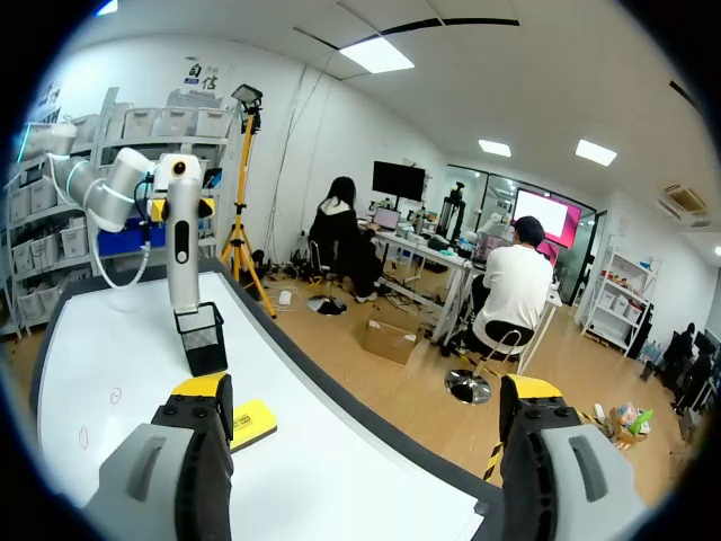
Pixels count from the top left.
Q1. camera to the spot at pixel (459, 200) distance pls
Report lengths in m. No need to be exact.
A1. 3.91

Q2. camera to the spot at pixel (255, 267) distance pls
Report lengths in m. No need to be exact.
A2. 2.29

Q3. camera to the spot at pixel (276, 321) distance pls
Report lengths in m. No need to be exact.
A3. 1.80

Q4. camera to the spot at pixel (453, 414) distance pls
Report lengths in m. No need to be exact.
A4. 1.21

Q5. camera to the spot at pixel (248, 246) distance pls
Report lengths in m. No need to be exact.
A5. 2.05

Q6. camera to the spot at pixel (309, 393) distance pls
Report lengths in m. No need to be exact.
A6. 0.34

